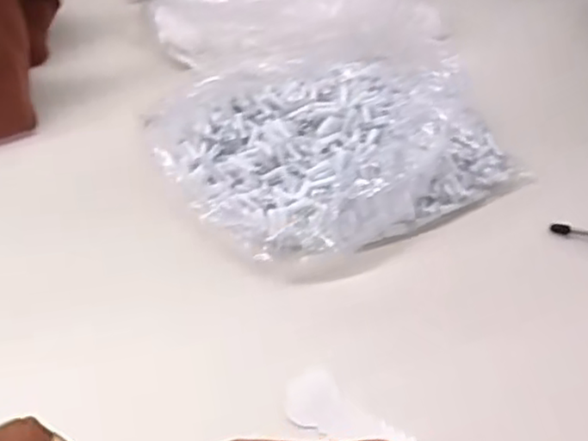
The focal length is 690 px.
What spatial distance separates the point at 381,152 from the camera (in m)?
0.65

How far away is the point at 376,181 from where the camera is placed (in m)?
0.62

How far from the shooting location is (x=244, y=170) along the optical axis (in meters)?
0.69

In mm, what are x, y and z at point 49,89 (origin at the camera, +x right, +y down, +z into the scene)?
(-307, -165, 870)

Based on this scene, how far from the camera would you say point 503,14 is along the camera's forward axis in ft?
3.03

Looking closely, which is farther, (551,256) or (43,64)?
(43,64)

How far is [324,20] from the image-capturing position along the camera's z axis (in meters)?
0.76

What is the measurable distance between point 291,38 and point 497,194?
27.9 cm

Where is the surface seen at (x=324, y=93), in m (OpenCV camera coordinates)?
(0.032, -0.132, 0.711)

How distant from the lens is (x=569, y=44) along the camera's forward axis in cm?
84.8

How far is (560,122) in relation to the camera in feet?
2.68

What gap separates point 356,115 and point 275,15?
0.17 meters

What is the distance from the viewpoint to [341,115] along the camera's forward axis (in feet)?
2.27

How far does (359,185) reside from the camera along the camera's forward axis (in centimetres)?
62.8

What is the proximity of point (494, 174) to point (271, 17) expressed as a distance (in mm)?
303

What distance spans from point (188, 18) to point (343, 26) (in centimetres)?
18.4

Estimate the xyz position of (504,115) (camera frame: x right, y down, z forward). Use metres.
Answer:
(0.267, -0.133, 0.864)

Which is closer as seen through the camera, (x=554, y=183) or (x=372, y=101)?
(x=372, y=101)

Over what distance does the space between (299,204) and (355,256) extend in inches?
2.85

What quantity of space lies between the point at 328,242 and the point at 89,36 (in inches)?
20.01

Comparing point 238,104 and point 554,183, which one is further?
point 554,183

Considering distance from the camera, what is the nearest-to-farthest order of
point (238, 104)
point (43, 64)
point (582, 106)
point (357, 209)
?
point (357, 209) < point (238, 104) < point (582, 106) < point (43, 64)

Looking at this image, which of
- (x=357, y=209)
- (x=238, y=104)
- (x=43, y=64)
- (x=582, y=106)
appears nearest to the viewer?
(x=357, y=209)
